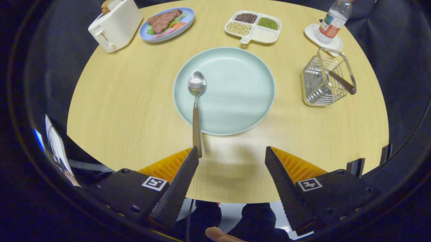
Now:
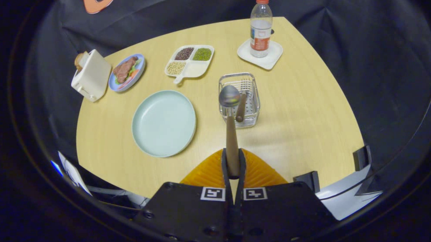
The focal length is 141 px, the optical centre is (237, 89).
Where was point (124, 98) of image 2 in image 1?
[158, 51]
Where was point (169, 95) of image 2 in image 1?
[235, 54]
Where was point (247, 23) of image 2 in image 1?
[304, 9]
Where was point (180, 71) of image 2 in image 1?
[246, 33]
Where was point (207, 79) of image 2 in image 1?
[277, 48]
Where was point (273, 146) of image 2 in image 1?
[339, 128]
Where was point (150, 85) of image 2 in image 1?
[200, 41]
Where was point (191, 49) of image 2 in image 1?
[254, 16]
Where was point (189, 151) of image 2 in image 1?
[256, 126]
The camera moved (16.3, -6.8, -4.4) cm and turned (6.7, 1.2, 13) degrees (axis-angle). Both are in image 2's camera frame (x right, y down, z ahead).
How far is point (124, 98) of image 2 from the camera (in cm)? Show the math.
Match in image 1: (158, 51)
Lens distortion: too large to triangulate
Depth: about 39.6 cm
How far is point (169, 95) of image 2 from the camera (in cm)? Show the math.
Match in image 1: (235, 54)
Lens distortion: too large to triangulate
Depth: about 37.0 cm
